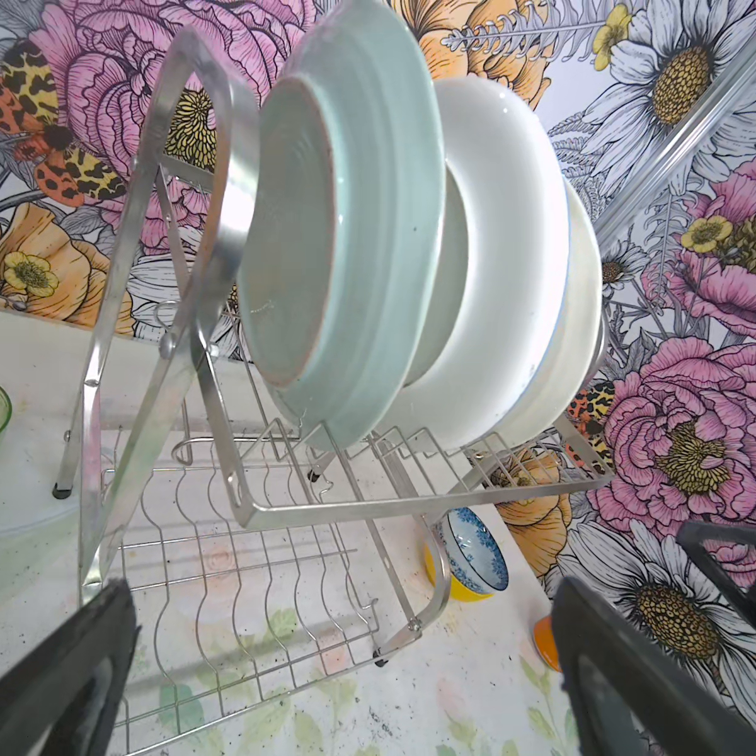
<question>Is the pale green plate at [346, 249] a place that the yellow bowl at [447, 589] reaches by moving closer to the camera or farther from the camera?</question>
<answer>Closer</answer>
<question>Seen in this image, does the gripper lie right or left of the yellow bowl at [447, 589]?</question>
<answer>Left</answer>
<question>Within the camera frame, is the pale green plate at [346, 249] situated up or down from the yellow bowl at [447, 589]?</question>
<answer>Up</answer>
